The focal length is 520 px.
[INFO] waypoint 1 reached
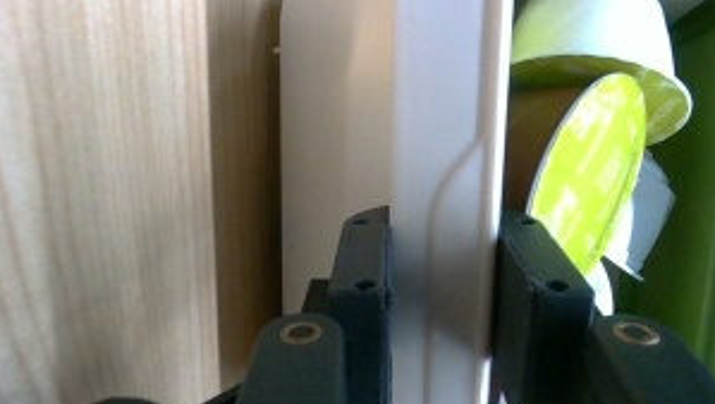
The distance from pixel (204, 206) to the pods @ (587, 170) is 0.08 metres.
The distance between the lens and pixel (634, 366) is 0.06 metres.
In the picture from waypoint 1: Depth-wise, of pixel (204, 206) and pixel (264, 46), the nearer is pixel (204, 206).
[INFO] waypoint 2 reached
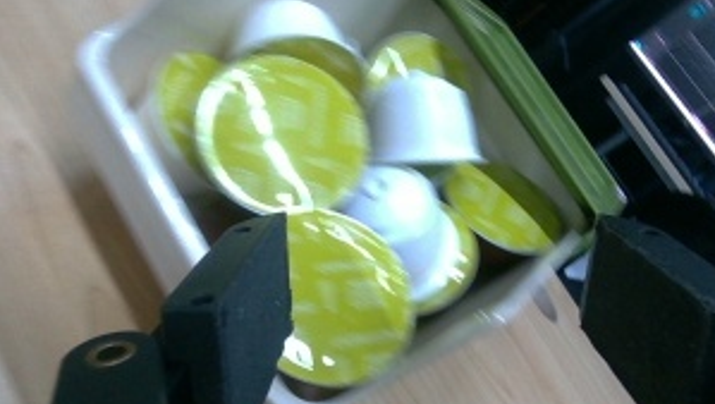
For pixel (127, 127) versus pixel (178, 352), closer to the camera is pixel (178, 352).
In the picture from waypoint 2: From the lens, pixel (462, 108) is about 0.19 metres away.
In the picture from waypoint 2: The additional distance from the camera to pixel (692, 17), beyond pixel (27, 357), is 1.54 metres.
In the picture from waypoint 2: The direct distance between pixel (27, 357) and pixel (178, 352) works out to 0.11 metres.
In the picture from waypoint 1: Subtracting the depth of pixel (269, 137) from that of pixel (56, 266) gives -0.07 metres.
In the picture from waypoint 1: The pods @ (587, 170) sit 0.10 metres from the camera.
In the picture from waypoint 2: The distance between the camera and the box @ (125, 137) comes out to 0.15 metres.
